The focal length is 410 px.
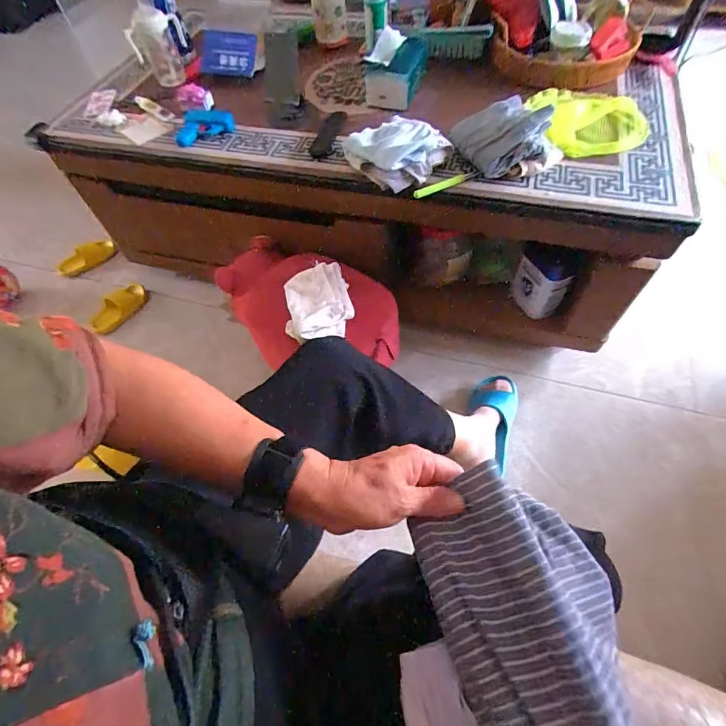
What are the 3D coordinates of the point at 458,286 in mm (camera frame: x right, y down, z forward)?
(219, -175, 931)

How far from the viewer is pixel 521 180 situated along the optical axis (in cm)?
68.7

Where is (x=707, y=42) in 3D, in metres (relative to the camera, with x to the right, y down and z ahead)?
(1.476, -1.372, 1.739)

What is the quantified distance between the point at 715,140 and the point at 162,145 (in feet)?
5.695

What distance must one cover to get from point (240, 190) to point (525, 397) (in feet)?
2.474

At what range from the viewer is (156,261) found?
1.116m

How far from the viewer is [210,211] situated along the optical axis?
2.975 ft

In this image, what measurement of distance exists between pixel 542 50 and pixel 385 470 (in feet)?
3.147

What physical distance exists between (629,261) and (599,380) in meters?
0.313

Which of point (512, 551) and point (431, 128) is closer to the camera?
point (512, 551)

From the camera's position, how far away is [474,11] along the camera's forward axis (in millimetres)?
889

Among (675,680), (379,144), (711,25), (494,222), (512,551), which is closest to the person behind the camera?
(512,551)

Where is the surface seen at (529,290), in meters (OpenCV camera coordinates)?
(0.357, -0.156, 0.874)

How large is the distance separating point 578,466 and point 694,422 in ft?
0.908

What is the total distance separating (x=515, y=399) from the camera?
86.0 centimetres

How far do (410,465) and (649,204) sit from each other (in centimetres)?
62.2

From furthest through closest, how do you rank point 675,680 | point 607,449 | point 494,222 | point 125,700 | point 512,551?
point 607,449 → point 494,222 → point 675,680 → point 512,551 → point 125,700

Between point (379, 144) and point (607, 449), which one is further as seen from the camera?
point (607, 449)

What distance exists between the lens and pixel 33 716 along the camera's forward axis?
0.498 ft

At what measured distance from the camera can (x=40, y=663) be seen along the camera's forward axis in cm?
16.5

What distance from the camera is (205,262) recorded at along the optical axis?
1.050m

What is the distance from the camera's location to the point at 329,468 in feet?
1.037

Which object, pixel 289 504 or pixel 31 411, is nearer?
pixel 31 411
